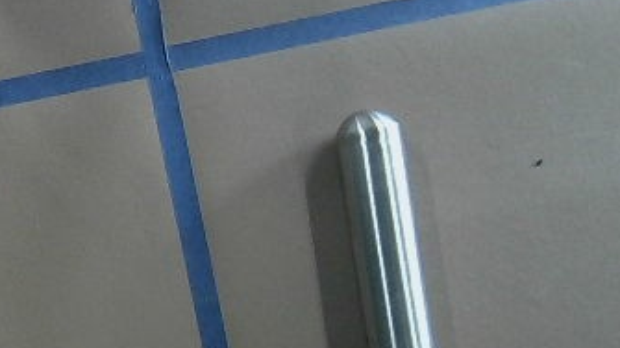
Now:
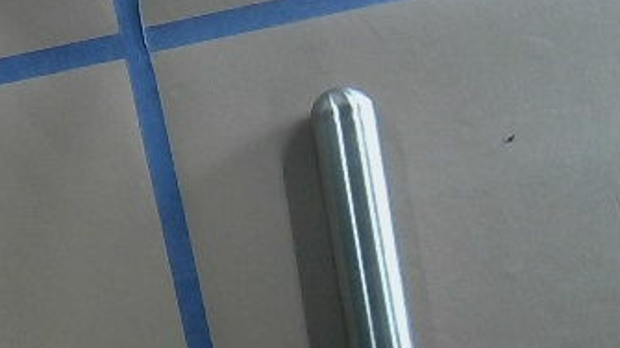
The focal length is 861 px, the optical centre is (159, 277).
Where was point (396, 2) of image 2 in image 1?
[424, 23]
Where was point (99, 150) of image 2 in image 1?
[119, 171]
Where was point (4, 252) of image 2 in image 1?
[22, 274]
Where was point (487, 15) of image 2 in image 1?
[516, 37]
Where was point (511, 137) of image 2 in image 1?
[539, 162]
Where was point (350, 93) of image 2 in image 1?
[377, 116]
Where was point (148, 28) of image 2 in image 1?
[172, 47]
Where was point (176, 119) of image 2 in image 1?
[198, 140]
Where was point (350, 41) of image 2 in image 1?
[377, 62]
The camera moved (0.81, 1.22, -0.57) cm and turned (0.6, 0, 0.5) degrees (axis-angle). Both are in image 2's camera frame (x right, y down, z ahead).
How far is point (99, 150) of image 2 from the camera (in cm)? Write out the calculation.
Same point in image 1: (119, 171)
Lens distortion: small
With the camera's turn undone = (119, 171) rotated by (-0.6, 0, -0.5) degrees = (118, 180)
Shift in y = 180 - 150 = 30 px
Pixels from centre = 180 - 277 = -97 px
Depth = (focal length * move down - pixels from centre * move ahead) / shift = (861 * 1.22 - (-97) * (-0.57)) / 30 = (1050.42 - 55.29) / 30 = 995.13 / 30 = 33.2 cm
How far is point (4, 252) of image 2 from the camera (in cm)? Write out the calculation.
Same point in image 1: (22, 274)
Lens distortion: small
With the camera's turn undone = (22, 274) rotated by (-0.6, 0, -0.5) degrees = (22, 284)
Shift in y = 284 - 252 = 32 px
Pixels from centre = 284 - 277 = 7 px
Depth = (focal length * move down - pixels from centre * move ahead) / shift = (861 * 1.22 - 7 * (-0.57)) / 32 = (1050.42 - (-3.99)) / 32 = 1054.41 / 32 = 33.0 cm
